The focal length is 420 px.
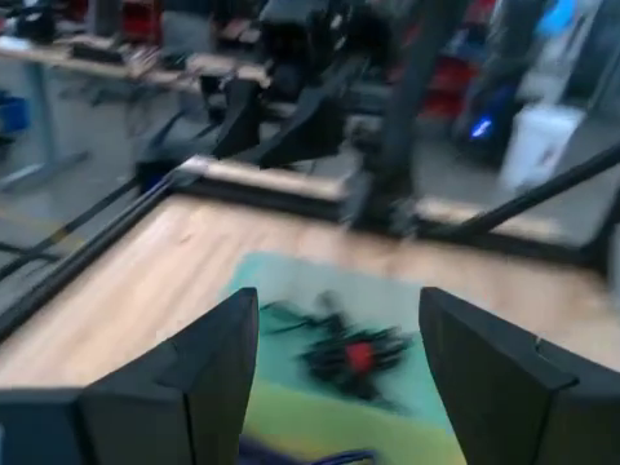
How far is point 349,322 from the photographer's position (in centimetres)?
50.5

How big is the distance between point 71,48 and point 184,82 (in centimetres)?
67.4

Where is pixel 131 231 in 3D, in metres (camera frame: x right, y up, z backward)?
(-0.266, 0.001, -0.616)

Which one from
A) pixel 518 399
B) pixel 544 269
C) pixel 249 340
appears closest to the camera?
pixel 518 399

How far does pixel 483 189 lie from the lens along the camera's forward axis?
336.7cm

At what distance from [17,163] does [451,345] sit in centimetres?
341.2

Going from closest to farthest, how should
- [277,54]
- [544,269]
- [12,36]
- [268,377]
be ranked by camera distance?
[277,54], [268,377], [544,269], [12,36]

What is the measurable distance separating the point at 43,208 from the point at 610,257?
2618 mm

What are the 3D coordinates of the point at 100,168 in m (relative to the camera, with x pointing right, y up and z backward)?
(-1.483, 0.451, -2.922)

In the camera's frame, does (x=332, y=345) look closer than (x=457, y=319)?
No

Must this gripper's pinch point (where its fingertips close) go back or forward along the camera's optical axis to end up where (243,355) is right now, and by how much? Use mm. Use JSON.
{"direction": "back", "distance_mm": 22}

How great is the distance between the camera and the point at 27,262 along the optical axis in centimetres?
190.5

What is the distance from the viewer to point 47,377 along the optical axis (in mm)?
379

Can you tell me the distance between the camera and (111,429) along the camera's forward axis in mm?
39

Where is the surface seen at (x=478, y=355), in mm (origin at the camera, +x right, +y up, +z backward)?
(32, -23, -79)

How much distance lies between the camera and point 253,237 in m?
0.651

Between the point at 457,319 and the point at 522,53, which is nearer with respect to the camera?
the point at 457,319

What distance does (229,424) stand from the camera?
78 mm

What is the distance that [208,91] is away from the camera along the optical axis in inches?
15.32

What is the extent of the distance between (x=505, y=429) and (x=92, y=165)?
3.322 meters

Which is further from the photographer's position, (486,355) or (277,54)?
(277,54)

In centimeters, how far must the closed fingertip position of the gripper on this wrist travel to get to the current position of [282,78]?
29.7

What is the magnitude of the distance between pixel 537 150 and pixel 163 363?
3.832 meters

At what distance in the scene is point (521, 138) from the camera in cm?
332.5

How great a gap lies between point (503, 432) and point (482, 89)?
4041mm

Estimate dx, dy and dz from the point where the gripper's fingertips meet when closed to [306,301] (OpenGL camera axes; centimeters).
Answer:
(-1.3, -6.4, -40.2)

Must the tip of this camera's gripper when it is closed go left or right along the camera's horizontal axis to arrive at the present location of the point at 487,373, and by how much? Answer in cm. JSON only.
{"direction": "right", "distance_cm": 2.4}
